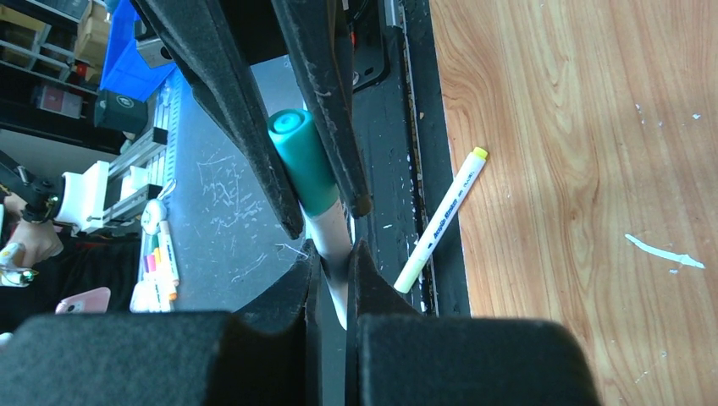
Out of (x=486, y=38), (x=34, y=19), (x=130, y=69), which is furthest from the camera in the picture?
(x=34, y=19)

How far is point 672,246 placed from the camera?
0.186m

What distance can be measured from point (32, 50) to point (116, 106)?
4.029 feet

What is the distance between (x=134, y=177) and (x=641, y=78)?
2.548 ft

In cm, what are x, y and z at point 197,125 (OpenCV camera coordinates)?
(-25.7, -12.3, 59.1)

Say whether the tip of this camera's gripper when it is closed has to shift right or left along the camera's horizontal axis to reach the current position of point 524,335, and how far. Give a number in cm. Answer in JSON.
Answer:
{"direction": "right", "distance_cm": 2.1}

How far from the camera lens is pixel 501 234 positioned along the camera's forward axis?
0.802 ft

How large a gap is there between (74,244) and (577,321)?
1.067 m

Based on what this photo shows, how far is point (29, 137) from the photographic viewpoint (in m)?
3.302

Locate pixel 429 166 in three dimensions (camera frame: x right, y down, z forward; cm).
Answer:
(6.0, -2.8, 29.7)

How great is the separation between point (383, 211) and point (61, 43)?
4641mm

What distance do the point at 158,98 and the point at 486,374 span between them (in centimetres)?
85.1

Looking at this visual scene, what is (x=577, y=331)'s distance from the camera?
207 millimetres

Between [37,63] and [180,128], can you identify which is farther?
[37,63]

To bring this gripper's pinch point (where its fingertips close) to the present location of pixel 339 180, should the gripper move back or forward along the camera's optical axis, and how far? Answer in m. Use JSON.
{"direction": "back", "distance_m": 0.056}

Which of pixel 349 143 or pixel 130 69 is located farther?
pixel 130 69

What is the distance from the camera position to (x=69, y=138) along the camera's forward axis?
3.477 metres

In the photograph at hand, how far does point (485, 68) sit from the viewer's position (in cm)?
27.3

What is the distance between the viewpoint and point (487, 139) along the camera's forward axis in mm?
263

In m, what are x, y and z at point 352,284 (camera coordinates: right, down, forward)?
(-0.001, 0.022, 0.097)

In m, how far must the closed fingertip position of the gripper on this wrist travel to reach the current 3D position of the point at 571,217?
0.153

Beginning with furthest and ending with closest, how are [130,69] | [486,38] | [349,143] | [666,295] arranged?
[130,69] > [486,38] > [666,295] > [349,143]

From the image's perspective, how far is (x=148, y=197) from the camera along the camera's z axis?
2.050 feet

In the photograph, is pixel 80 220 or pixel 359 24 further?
pixel 80 220

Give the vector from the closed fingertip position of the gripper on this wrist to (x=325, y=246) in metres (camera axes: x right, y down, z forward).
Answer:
(-0.004, -0.005, -0.032)

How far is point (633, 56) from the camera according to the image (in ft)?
0.695

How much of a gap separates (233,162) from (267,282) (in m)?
0.182
